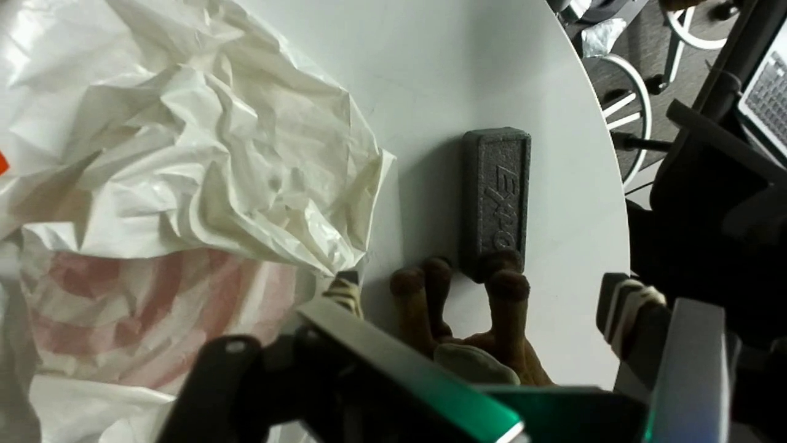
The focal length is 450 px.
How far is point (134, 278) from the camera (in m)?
0.312
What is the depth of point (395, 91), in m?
0.347
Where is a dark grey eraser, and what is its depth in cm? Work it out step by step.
Pixel: (499, 191)
Opposite edges: (461, 203), (527, 206)
Span in the image = sqrt((527 - 461)^2 + (206 - 203)^2) = 66 px
Actual span: about 5.5 cm
Depth = focal length * actual span / span in the image = 450 * 5.5 / 66 = 37.5 cm
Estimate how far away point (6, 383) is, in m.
0.291
